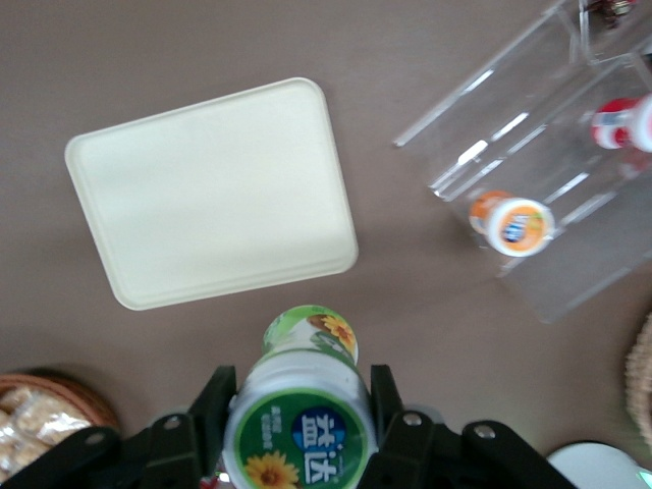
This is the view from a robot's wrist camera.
**Question:** What's farther from the viewpoint: the green gum at <301, 413> or the spot at <148, 337>?
(1) the green gum at <301, 413>
(2) the spot at <148, 337>
**Answer:** 2

**Question:** What's the camera's distance to the spot at <541, 185>?
(1) 20.0 in
(2) 35.6 in
**Answer:** 1

**Question:** Work out how far the spot at <356, 151> is from the camera's viewpoint.
(1) 3.4 in
(2) 11.4 in
(3) 20.7 in
(4) 6.2 in
**Answer:** 3

**Question:** what's the real distance the spot at <55, 32> to the green gum at <301, 413>
(1) 12.7 in
(2) 25.1 in
**Answer:** 2

**Question:** Compute the depth of the spot at <55, 32> in camera coordinates.
(1) 9.4 in
(2) 20.7 in
(3) 45.5 in
**Answer:** 2

**Question:** For my depth test, please say which of the spot at <49, 336> and the spot at <383, 47> is the farther object.
(1) the spot at <49, 336>
(2) the spot at <383, 47>
**Answer:** 1

**Question:** What's the z-distance of the spot at <158, 157> from the camera?
(1) 11.0 in
(2) 5.5 in
(3) 43.1 in
(4) 21.7 in
**Answer:** 4

